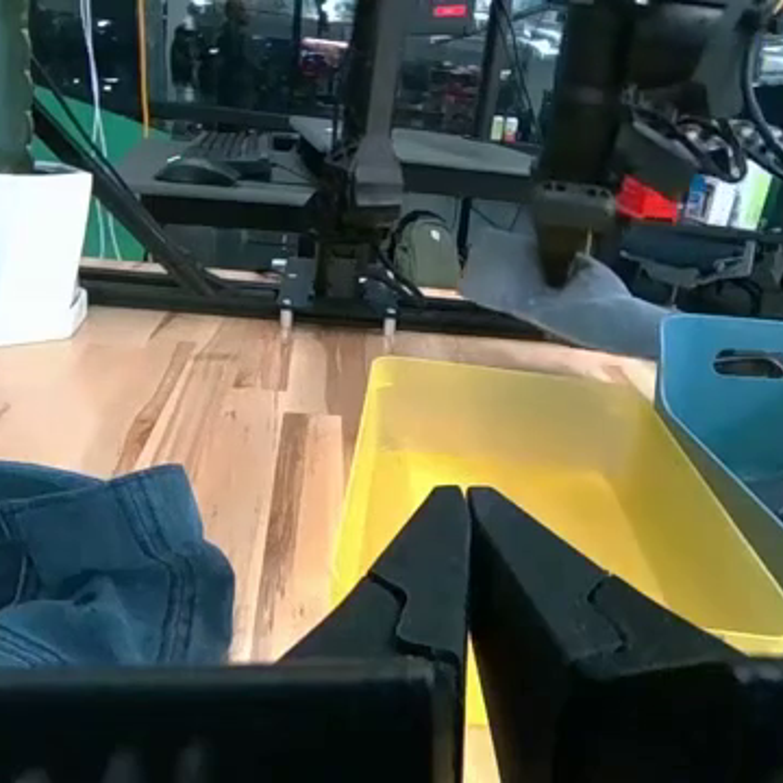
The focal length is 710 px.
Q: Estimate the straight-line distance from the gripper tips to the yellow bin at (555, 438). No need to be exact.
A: The yellow bin is 40 centimeters away.
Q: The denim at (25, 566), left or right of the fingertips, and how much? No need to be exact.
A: Roughly 18 centimeters left for the denim at (25, 566).
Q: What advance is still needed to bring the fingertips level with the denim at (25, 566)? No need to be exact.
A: 16 centimeters along the approach axis.
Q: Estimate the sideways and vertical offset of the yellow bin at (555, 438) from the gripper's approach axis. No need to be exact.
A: Move the gripper 10 centimeters right and 15 centimeters down.
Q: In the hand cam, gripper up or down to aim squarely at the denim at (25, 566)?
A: Camera frame says down.
